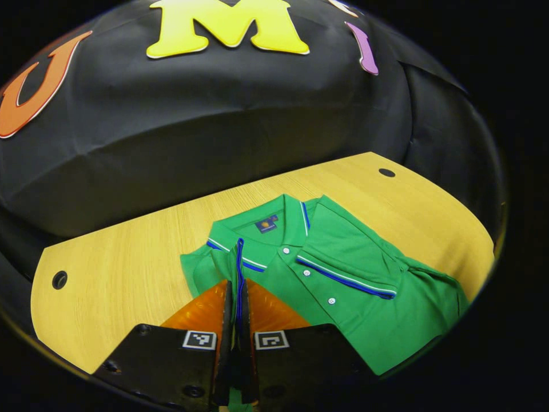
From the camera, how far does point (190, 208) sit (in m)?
0.309

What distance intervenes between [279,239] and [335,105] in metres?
0.401

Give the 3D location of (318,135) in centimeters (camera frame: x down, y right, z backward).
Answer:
(-19.5, 11.5, -41.5)

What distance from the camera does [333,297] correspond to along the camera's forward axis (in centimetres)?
17.2

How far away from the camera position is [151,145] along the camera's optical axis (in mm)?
236

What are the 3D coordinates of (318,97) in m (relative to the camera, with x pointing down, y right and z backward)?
(-0.281, 0.117, -0.347)

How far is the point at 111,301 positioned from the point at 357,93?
72.0cm

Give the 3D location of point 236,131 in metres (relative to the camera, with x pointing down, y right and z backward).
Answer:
(-0.155, -0.064, -0.306)

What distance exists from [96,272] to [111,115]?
0.968 feet

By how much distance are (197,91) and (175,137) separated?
0.320 feet

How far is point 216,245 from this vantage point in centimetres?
23.1

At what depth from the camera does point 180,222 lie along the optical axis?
0.912ft

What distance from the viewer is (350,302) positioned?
6.25 inches

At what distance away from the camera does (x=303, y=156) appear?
0.432m

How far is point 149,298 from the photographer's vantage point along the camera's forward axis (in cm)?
15.5

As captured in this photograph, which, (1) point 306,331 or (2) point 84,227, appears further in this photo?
(2) point 84,227

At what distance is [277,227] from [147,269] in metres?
0.203

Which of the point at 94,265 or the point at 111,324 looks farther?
the point at 94,265

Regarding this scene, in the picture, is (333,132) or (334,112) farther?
(333,132)

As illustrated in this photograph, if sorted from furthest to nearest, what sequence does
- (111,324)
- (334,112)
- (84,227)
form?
1. (334,112)
2. (84,227)
3. (111,324)

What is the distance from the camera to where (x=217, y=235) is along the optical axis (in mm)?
245

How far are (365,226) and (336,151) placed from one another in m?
0.313

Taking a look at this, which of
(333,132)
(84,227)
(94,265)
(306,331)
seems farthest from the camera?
(333,132)
